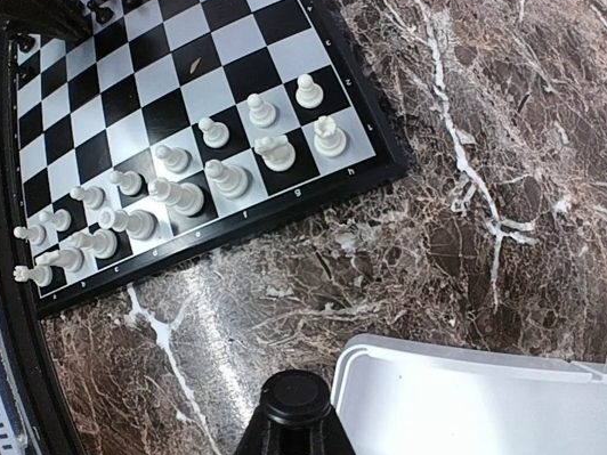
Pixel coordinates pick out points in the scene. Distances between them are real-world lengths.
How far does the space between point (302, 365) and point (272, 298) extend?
44 millimetres

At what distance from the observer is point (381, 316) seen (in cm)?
21.6

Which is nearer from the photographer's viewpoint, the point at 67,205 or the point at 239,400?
the point at 239,400

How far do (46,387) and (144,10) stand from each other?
0.311 metres

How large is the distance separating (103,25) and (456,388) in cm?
36.6

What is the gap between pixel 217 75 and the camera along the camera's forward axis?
235 mm

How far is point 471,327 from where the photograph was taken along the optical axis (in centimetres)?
20.6

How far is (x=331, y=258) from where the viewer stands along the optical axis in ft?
0.740

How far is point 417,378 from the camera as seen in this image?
0.674 feet

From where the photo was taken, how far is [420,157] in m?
0.223

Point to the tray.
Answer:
[475, 403]

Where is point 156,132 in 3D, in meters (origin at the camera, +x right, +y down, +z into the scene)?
(-0.095, -0.061, 0.237)

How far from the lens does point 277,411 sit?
77 mm

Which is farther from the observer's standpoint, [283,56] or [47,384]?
[47,384]

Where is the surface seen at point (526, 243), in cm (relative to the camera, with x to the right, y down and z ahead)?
(13.2, 1.0, 20.6)

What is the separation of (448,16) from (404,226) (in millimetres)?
150

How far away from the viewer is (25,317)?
0.261 m
